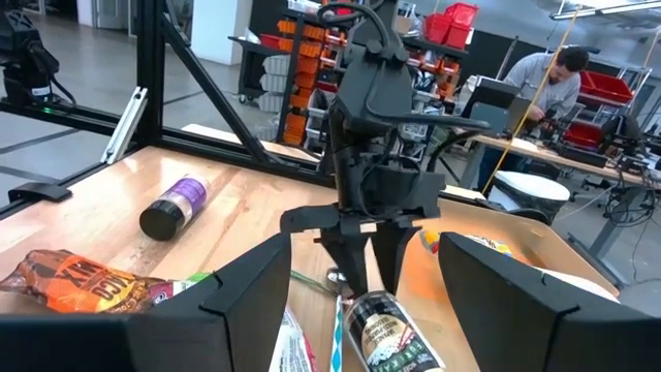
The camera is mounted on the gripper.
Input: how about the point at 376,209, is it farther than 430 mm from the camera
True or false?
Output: false
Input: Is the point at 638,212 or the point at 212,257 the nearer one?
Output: the point at 212,257
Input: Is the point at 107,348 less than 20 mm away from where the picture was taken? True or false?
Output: false
